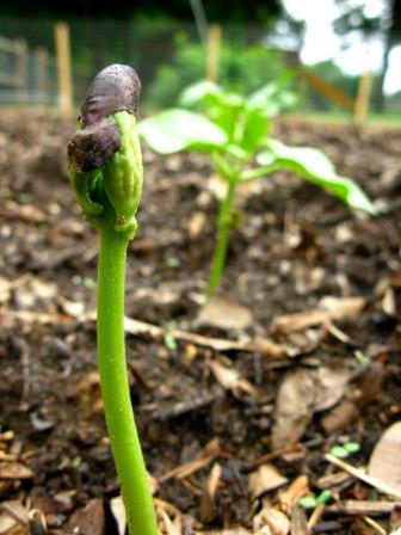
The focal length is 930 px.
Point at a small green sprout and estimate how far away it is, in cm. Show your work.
Position in the image: (241, 148)
Edges: (167, 110), (375, 213)
Size in pixels = √((375 - 167)² + (213 - 110)²) = 232 px
Physical size ≈ 11.0 cm
Depth = focal length × physical size / size in pixels = 930 × 11.0 / 232 = 44.1 cm
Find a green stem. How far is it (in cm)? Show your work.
Position in the image: (222, 238)
Edges: (209, 296), (233, 178)
Size in pixels = √((233 - 209)² + (296 - 178)²) = 120 px
Physical size ≈ 5.8 cm
Depth = focal length × physical size / size in pixels = 930 × 5.8 / 120 = 45.0 cm
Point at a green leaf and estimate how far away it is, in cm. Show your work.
Position in the image: (316, 172)
Edges: (266, 143), (376, 209)
Size in pixels = √((376 - 266)² + (209 - 143)²) = 128 px
Physical size ≈ 5.4 cm
Depth = focal length × physical size / size in pixels = 930 × 5.4 / 128 = 39.2 cm
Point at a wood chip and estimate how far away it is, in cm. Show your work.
Position in the image: (320, 314)
Edges: (272, 327), (365, 301)
Size in pixels = √((365 - 272)² + (327 - 301)²) = 97 px
Physical size ≈ 4.7 cm
Depth = focal length × physical size / size in pixels = 930 × 4.7 / 97 = 45.1 cm
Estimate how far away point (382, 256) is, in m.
0.522
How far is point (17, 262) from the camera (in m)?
0.504
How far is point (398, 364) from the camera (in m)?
0.387
